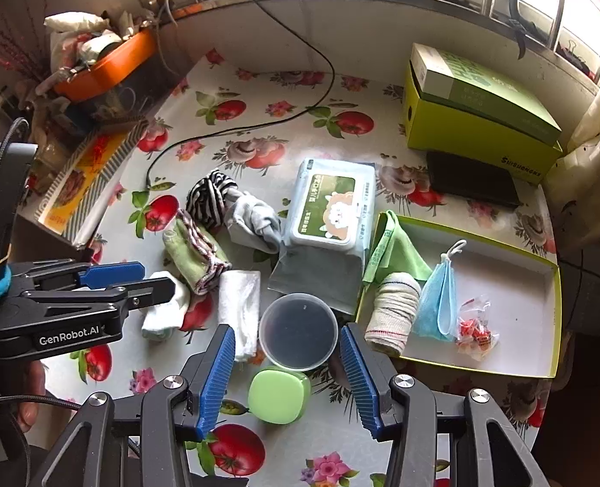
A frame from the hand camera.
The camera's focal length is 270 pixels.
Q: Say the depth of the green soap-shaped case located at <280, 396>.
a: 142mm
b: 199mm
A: b
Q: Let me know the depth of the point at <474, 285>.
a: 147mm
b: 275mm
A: b
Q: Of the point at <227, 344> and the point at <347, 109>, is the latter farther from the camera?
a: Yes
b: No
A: a
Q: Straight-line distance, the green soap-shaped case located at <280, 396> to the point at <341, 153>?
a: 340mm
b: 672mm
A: a
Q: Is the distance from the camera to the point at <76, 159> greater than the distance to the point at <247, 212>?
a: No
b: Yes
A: b
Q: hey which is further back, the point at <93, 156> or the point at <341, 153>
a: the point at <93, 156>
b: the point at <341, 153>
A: a
